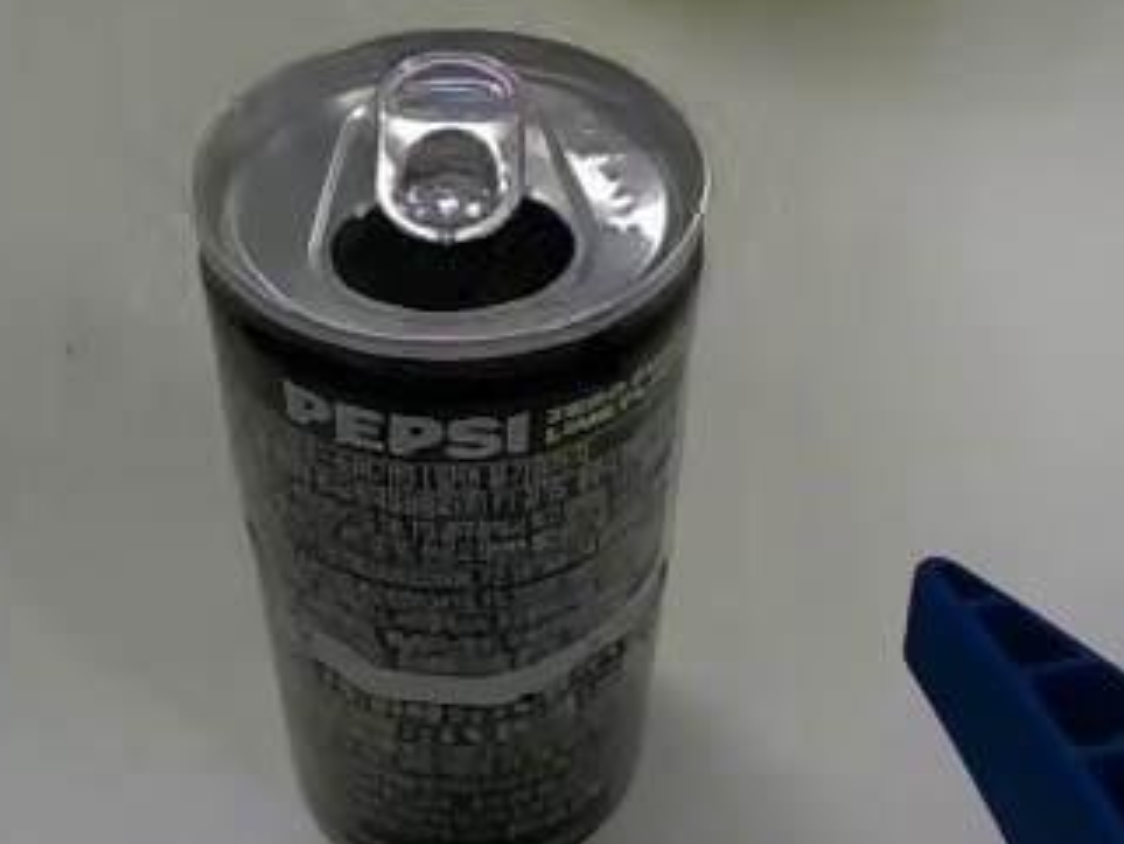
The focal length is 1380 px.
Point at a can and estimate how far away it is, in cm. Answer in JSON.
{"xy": [453, 348], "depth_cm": 12.1}
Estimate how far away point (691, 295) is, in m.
0.136
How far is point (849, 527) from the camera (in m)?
0.225
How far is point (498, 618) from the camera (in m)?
0.144
